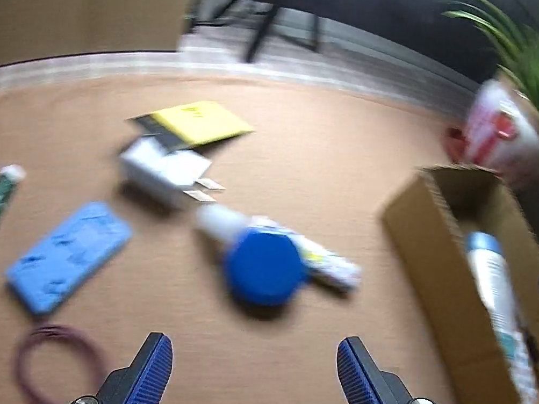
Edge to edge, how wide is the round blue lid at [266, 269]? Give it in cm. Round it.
Approx. 5 cm.

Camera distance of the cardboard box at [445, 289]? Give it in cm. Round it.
Approx. 22 cm.

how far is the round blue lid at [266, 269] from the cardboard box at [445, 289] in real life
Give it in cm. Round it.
Approx. 14 cm.

